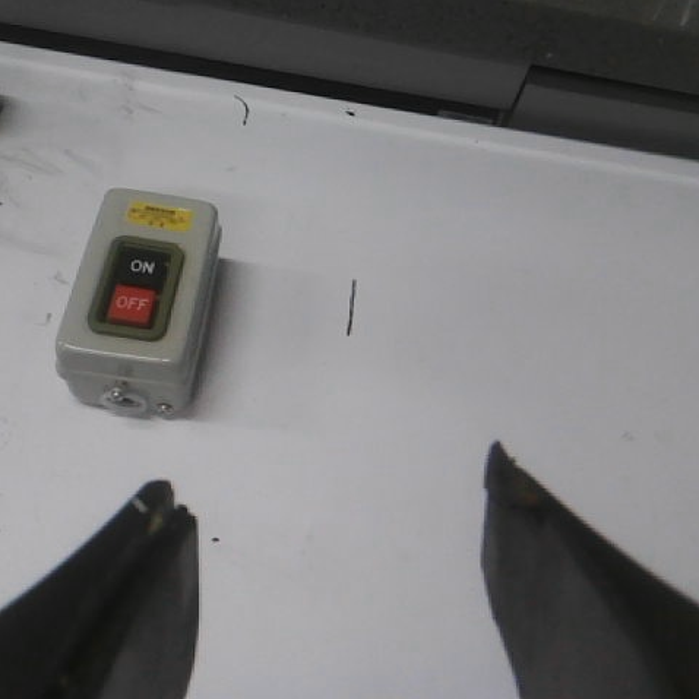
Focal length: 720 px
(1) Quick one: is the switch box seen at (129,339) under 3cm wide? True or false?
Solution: false
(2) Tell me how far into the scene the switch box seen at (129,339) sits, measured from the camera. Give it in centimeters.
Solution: about 30.7cm
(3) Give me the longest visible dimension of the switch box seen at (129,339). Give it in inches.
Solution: about 4.2in
